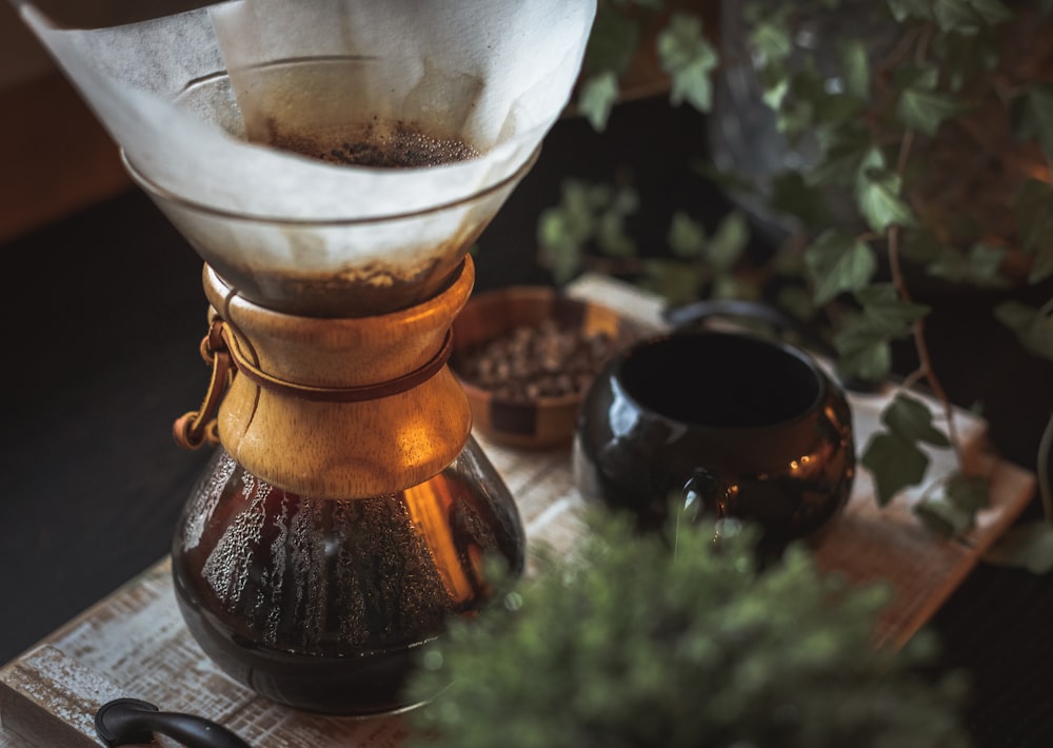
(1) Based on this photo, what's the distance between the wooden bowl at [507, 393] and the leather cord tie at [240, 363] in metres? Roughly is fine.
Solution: roughly 0.22 m
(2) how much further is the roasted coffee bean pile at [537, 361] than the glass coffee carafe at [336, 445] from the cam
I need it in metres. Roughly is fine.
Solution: 0.24 m farther.
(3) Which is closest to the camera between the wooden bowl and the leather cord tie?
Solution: Going with the leather cord tie.
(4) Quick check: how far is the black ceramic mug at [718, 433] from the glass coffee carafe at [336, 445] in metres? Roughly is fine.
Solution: Just about 0.15 m.
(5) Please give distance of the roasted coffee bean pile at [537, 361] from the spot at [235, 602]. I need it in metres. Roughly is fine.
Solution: About 0.26 m.
